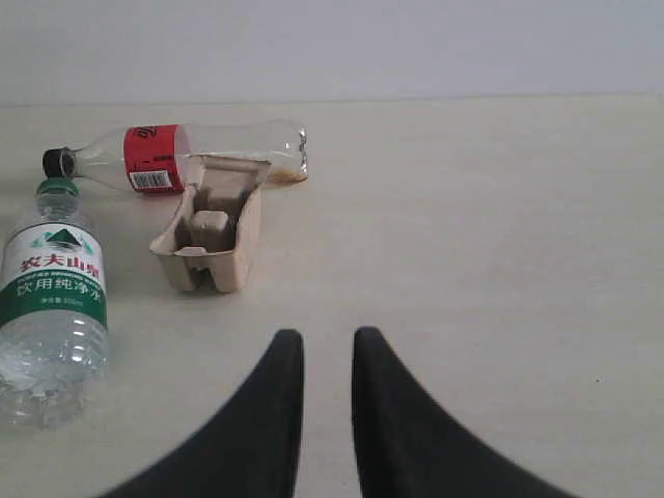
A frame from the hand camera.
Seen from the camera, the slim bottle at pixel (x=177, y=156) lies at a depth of 18 inches.
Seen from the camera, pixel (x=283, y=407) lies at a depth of 3 inches.
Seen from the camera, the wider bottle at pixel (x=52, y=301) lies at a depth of 12 inches.
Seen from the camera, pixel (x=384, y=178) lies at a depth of 20 inches.
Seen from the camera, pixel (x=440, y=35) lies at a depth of 24 inches.
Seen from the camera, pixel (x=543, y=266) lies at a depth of 16 inches.
